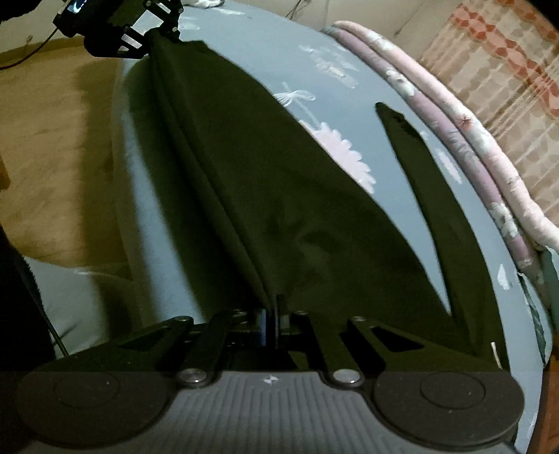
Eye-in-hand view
Is point (354, 153) or is point (197, 300) the farther one from the camera?
point (354, 153)
Ranking point (199, 282) and point (81, 246) by distance from the camera, which comes out farther?
point (81, 246)
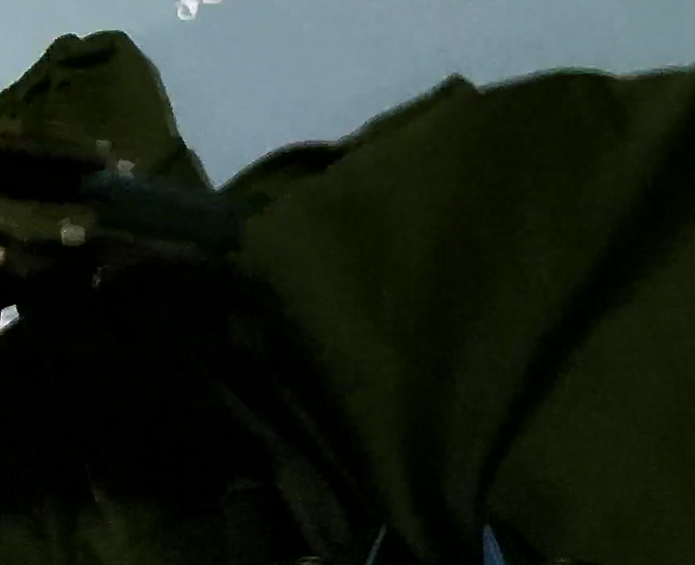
Is point (225, 40) or is point (557, 14) the farther one from the camera?
point (225, 40)
Ranking point (370, 415) and point (646, 143) by distance from the camera, which comes out farther?
point (646, 143)
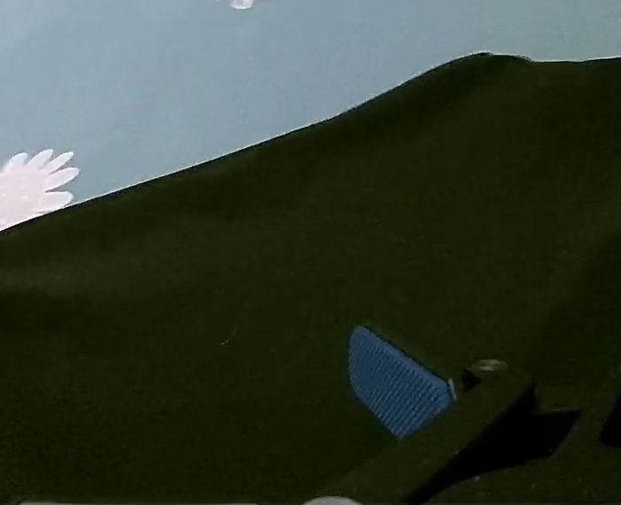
Is point (289, 300) or is point (398, 483) the farther one from the camera?
point (289, 300)
Ranking point (585, 241) and point (30, 345) by distance from the camera, which comes out farther?
point (30, 345)
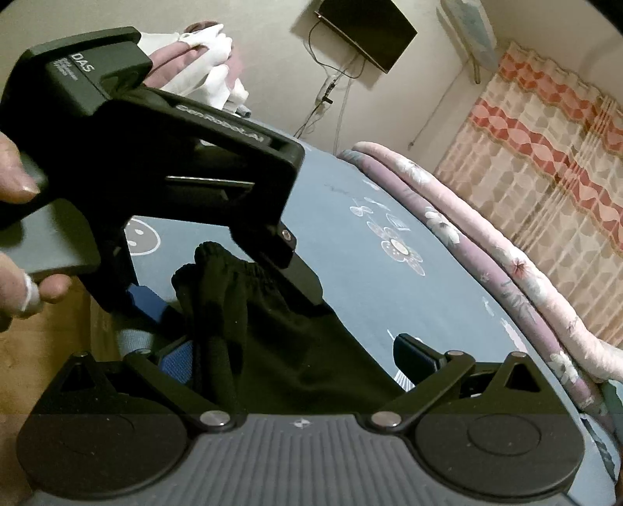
Ranking point (520, 231) and point (241, 393) by distance from the camera, which comes out farther?
point (520, 231)
